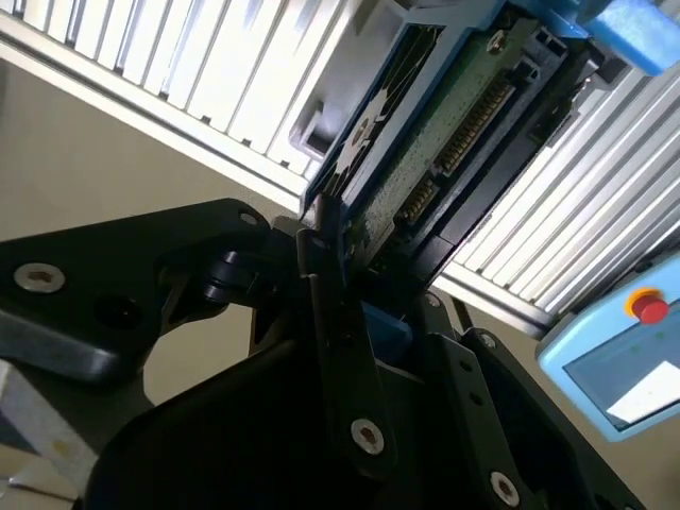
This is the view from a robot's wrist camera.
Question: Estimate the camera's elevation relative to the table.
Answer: 38.6 cm

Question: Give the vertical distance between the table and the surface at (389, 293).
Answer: 28.4 cm

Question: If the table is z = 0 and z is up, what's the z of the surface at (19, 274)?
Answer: 33.2 cm

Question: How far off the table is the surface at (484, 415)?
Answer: 33.1 cm

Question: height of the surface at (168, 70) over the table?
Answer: 0.0 cm

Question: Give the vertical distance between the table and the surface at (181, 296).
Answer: 30.7 cm

